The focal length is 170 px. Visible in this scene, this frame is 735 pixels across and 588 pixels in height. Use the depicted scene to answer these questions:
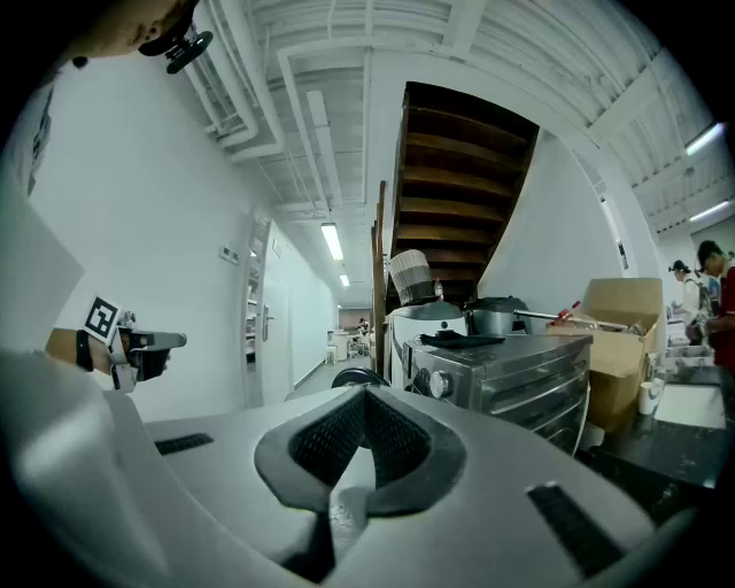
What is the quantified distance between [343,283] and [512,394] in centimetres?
454.0

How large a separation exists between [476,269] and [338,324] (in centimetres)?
359.3

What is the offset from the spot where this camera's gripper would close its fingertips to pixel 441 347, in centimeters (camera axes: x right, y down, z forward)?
(27.4, 12.4, 47.9)

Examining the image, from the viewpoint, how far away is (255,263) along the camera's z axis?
4.884ft

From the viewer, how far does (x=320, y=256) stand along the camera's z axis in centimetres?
385.3

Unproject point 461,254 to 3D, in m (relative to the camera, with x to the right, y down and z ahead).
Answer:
(1.112, -0.523, 1.879)

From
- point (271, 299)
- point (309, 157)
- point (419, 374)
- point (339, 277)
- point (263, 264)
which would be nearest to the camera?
point (419, 374)

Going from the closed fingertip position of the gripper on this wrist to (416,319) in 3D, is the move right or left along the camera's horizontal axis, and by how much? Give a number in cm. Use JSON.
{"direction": "right", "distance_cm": 33.9}

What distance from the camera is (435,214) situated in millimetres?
1475

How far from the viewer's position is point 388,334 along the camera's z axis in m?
1.46

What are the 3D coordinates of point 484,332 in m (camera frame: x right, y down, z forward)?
(1.008, 0.295, 1.321)

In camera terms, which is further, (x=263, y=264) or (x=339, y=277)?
(x=339, y=277)

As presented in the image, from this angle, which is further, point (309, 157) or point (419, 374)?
point (309, 157)

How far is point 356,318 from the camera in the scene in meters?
4.80

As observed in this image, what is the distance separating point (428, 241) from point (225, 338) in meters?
2.04

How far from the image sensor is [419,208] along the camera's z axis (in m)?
1.43

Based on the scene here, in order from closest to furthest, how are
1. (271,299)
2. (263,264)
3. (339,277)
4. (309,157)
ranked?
(309,157)
(263,264)
(271,299)
(339,277)

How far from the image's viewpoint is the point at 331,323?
15.014ft

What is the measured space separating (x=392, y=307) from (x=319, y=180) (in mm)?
1717

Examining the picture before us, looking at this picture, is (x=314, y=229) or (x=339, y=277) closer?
(x=314, y=229)

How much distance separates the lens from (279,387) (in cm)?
173.3

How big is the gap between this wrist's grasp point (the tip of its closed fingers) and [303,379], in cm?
303.2

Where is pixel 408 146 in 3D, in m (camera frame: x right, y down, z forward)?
(0.313, -1.167, 1.060)

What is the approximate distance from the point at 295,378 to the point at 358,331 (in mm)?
2549

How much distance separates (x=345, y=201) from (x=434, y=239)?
3.812ft

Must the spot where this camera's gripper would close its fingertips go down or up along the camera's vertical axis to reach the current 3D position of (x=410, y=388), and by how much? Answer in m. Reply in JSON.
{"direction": "down", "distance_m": 0.306}

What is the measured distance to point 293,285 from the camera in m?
2.44
